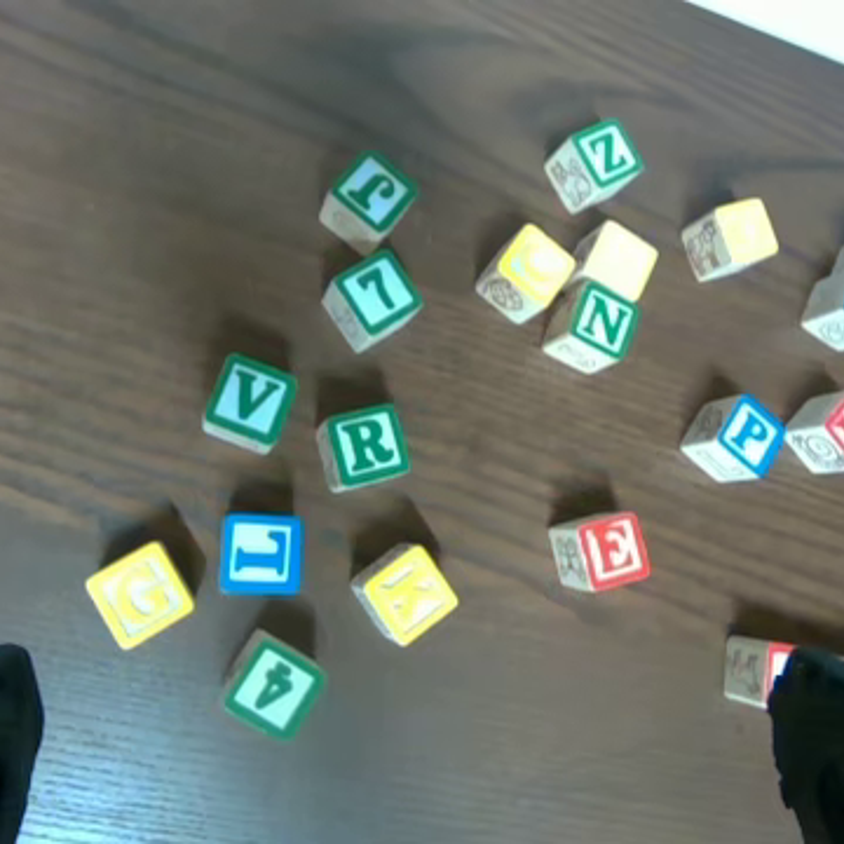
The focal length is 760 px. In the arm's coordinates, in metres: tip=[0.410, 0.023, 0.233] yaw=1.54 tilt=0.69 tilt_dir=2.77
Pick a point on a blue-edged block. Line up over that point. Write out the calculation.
Blue-edged block: at (261, 538)
Where the gripper would land: (244, 601)
Gap right in the image ≈ 0.003 m
Gap up in the image ≈ 0.025 m
Image right, in the arm's axes = (cos(yaw), sin(yaw)) = (cos(1.54), sin(1.54)) = (0.031, 1.000)
Image up, in the arm's axes = (-sin(yaw), cos(yaw)) = (-1.000, 0.031)
Move = gap right × image right + gap up × image up = 0.003 × (0.031, 1.000) + 0.025 × (-1.000, 0.031) = (-0.025, 0.004) m
New position = tip + move = (0.410, 0.023) + (-0.025, 0.004) = (0.385, 0.027) m
Distance to move = √((-0.025)² + 0.004²) = 0.025 m
Lined up already (within 0.02 m)? 0.025 ≥ 0.02, so no
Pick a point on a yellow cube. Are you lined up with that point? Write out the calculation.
Yellow cube: at (402, 589)
Where the gripper would land: (244, 601)
Gap right in the image ≈ 0.060 m
Gap up in the image ≈ 0.006 m
Image right, in the arm's axes = (cos(yaw), sin(yaw)) = (cos(1.54), sin(1.54)) = (0.031, 1.000)
Image up, in the arm's axes = (-sin(yaw), cos(yaw)) = (-1.000, 0.031)
Move = gap right × image right + gap up × image up = 0.060 × (0.031, 1.000) + 0.006 × (-1.000, 0.031) = (-0.004, 0.060) m
New position = tip + move = (0.410, 0.023) + (-0.004, 0.060) = (0.406, 0.083) m
Distance to move = √((-0.004)² + 0.060²) = 0.060 m
Lined up (within 0.02 m)? 0.060 ≥ 0.02, so no
